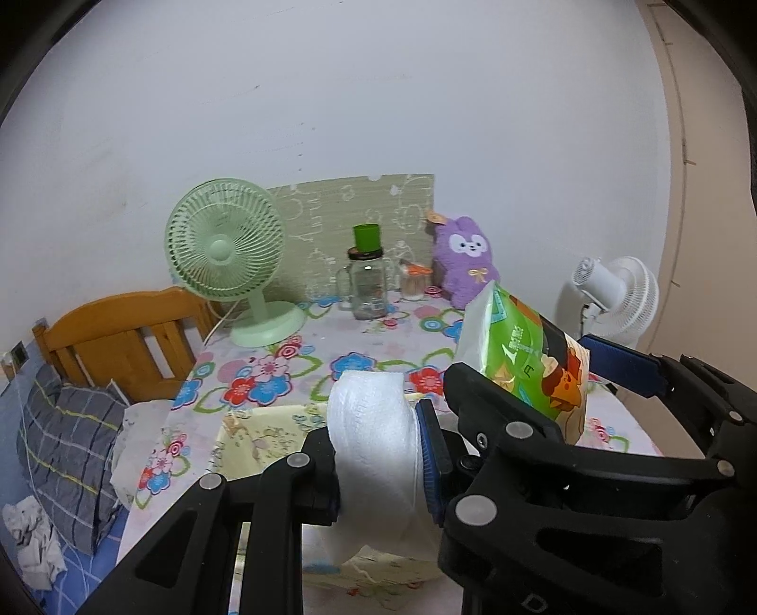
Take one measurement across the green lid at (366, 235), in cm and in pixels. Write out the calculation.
True size ≈ 5.4 cm
Endpoints: (366, 223), (368, 252)
Size in pixels = √((368 - 366)² + (252 - 223)²) = 29 px
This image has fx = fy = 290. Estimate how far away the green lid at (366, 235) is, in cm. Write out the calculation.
Distance from the camera = focal length × true size / size in pixels = 290 × 5.4 / 29 = 54.0 cm
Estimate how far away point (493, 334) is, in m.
0.108
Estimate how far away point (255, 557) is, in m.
0.039
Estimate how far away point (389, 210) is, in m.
0.629
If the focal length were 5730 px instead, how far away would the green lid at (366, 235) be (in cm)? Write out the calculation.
Distance from the camera = focal length × true size / size in pixels = 5730 × 5.4 / 29 = 1067.0 cm
